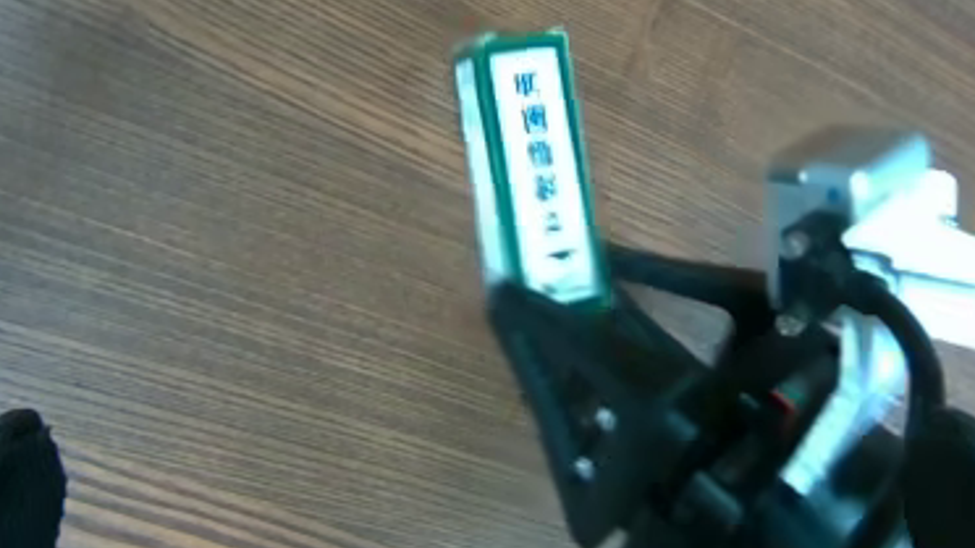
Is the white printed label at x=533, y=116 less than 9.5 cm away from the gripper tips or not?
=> no
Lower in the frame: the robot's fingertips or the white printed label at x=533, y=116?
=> the robot's fingertips
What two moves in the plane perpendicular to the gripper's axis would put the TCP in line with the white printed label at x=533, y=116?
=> right by 1.5 cm; down by 3.7 cm
